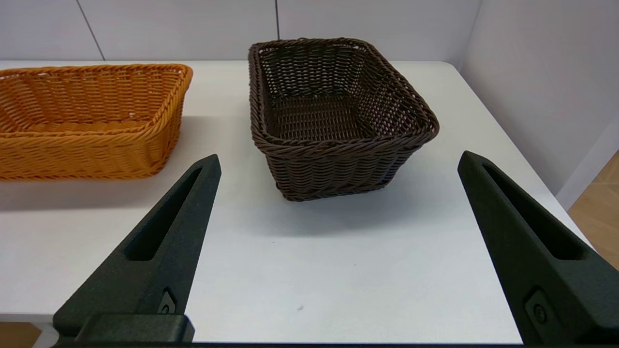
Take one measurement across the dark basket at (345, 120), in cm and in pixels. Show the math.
True span ≈ 19.2 cm
Edge pixels: (251, 126), (424, 101)
Apparent span = √((424 - 251)² + (126 - 101)²) = 175 px
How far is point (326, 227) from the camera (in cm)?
33.3
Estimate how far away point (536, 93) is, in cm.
44.3
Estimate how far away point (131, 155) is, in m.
0.358
